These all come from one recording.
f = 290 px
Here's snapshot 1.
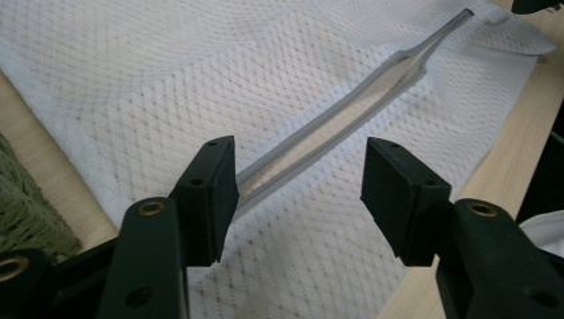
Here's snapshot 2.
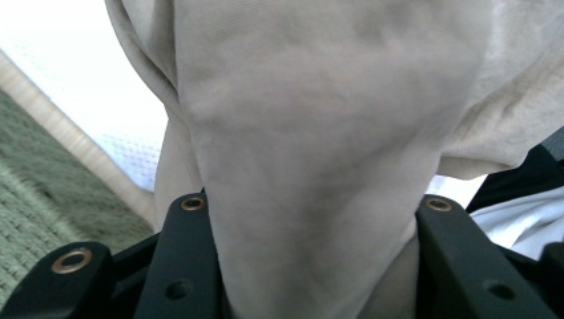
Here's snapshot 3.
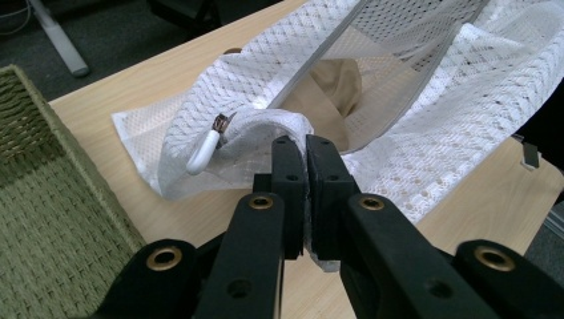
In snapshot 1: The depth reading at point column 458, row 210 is 2.8 inches.
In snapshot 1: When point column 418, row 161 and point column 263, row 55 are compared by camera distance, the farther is point column 263, row 55.
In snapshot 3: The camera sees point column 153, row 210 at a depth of 14.0 inches.
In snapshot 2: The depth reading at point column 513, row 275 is 2.2 inches.
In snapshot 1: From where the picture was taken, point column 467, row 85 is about 8.9 inches away.
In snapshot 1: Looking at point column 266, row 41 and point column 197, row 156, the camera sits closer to point column 197, row 156.
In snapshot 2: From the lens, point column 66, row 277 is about 2.2 inches away.
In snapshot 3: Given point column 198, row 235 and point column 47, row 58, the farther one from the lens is point column 47, row 58.
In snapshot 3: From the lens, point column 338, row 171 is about 3.5 inches away.
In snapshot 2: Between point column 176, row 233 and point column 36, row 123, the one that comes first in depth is point column 176, row 233.
